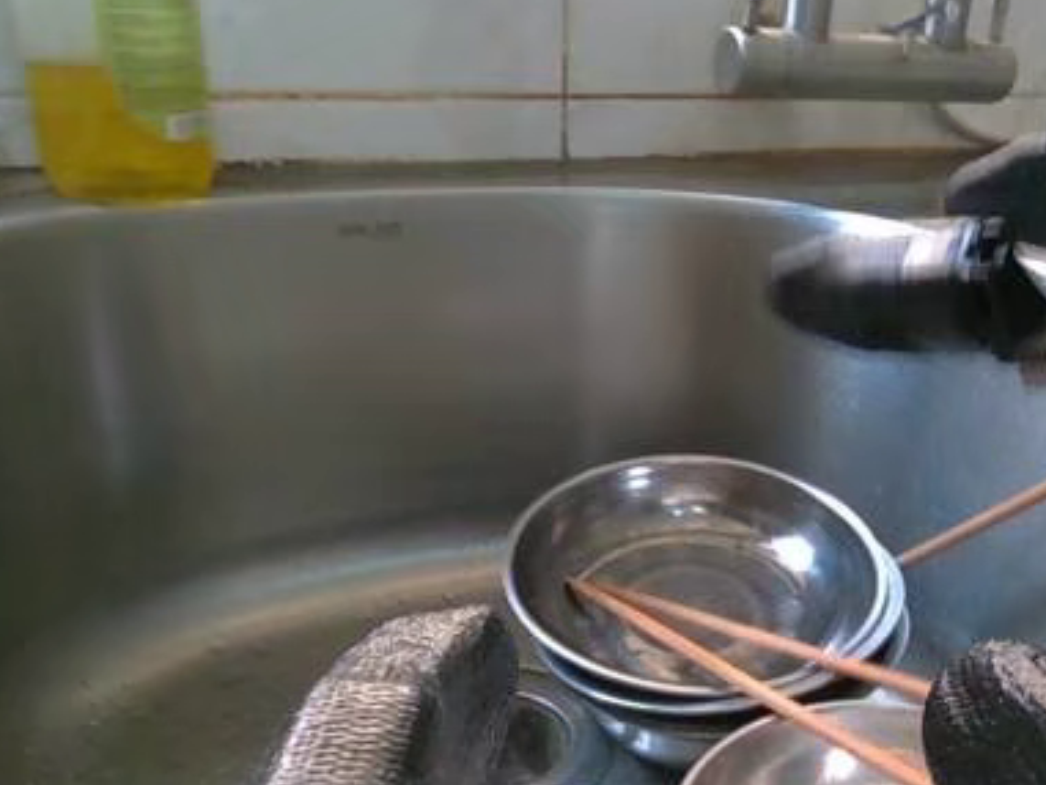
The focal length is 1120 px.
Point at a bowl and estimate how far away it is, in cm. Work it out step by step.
Location: (728, 536)
Opposite edges: (506, 577), (888, 577)
Span in pixels = 888 - 506 = 382 px
Actual span ≈ 16.8 cm
Distance from the camera = focal length * actual span / span in pixels = 1120 * 16.8 / 382 = 49.3 cm
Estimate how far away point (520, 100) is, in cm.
59.3
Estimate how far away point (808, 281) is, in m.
0.282
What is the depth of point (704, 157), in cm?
64.6
